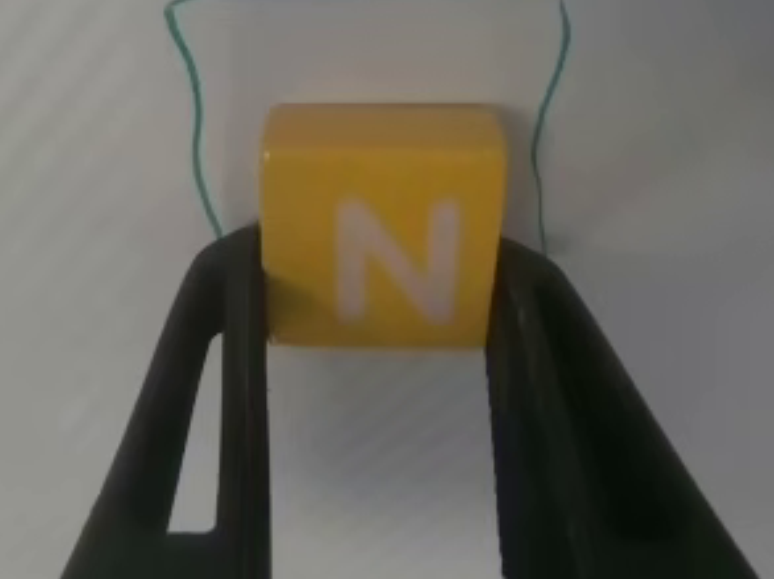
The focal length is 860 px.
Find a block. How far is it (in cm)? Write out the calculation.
Location: (379, 173)
Endpoints: (259, 224), (499, 228)
Span in the image = √((499 - 259)² + (228 - 224)²) = 240 px
Real span ≈ 3.1 cm
Depth = focal length × real span / span in the image = 860 × 3.1 / 240 = 11.1 cm
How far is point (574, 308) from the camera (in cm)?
10.4
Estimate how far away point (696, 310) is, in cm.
13.1
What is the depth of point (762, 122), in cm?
11.5
